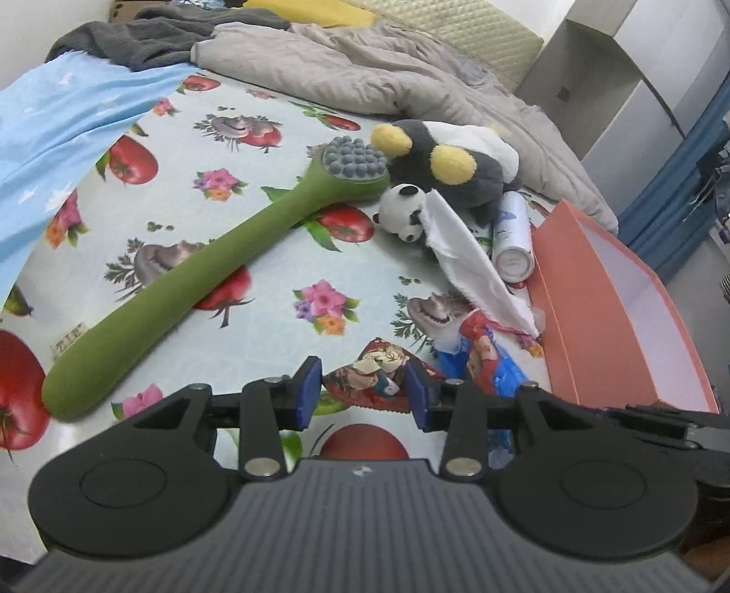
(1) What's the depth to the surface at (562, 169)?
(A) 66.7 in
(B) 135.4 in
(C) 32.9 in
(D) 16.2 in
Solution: (C)
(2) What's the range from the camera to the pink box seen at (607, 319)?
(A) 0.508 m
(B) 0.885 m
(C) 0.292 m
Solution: (C)
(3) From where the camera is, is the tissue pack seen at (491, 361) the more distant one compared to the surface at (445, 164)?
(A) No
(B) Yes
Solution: (A)
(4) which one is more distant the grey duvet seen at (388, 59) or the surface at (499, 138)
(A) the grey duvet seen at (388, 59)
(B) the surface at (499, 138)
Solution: (A)
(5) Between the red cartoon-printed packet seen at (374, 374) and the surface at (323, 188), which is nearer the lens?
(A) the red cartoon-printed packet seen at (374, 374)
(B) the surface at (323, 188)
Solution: (A)
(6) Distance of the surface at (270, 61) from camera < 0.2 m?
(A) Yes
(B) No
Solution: (B)
